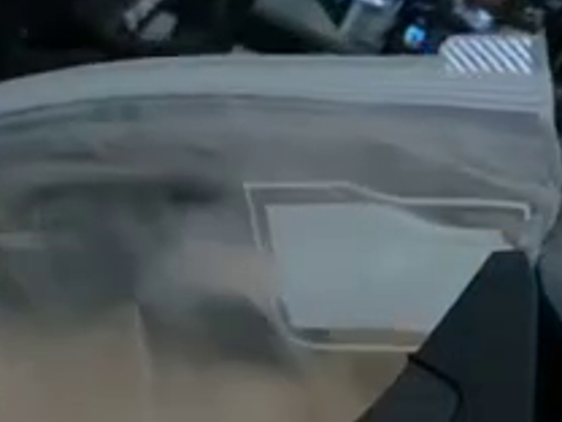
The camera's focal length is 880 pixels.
What distance is point (x=447, y=404) from the camera at? Round it. Reply in plain English.
Answer: Point (x=447, y=404) sits 3 in from the camera.
whether point (x=320, y=25) is farther from the viewer than point (x=414, y=388)
Answer: Yes.
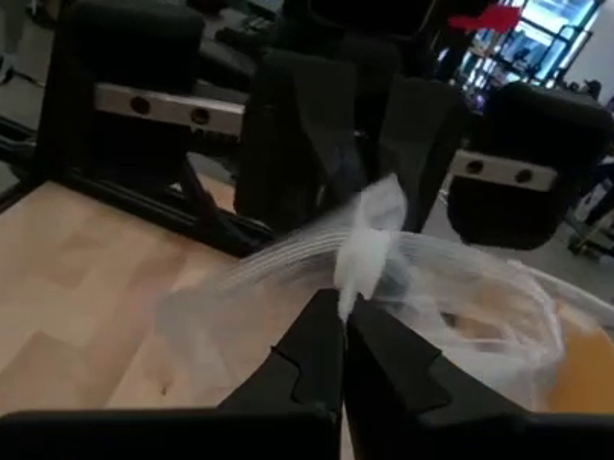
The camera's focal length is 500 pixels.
What distance is point (x=387, y=267) from the camera at? Round it. Reply in plain English.
Answer: Point (x=387, y=267) sits 5 in from the camera.
whether point (x=110, y=398) is farther from the viewer than point (x=428, y=314)
Answer: Yes.
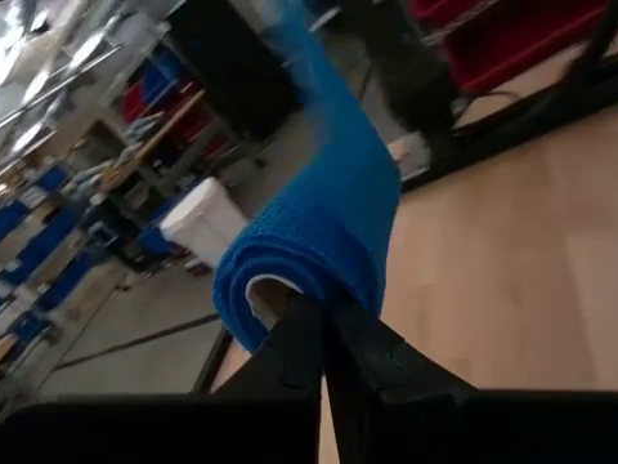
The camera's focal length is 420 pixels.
What distance is point (x=137, y=303) from the camera at? Round it. Reply in plain English.
Answer: Point (x=137, y=303) sits 149 in from the camera.
whether point (x=83, y=154) is farther from the viewer than point (x=108, y=352)
Answer: Yes.
